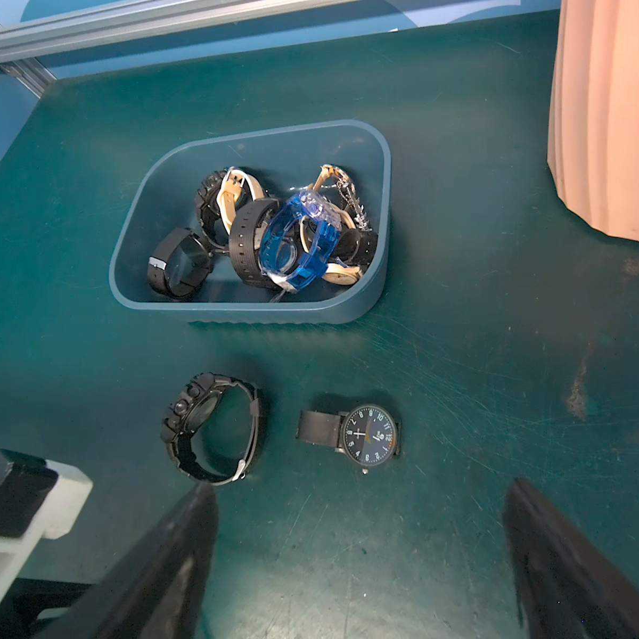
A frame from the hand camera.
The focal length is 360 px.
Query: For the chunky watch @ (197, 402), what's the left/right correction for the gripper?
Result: left by 11.6 cm
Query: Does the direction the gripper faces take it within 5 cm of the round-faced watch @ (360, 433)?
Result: no
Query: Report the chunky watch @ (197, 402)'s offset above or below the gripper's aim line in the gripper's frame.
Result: down by 9.2 cm
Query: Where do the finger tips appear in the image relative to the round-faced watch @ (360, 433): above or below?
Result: below
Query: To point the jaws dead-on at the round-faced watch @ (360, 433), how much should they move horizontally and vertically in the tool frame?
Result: right by 0.6 cm / down by 10.3 cm
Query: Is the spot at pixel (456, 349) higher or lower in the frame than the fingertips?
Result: higher
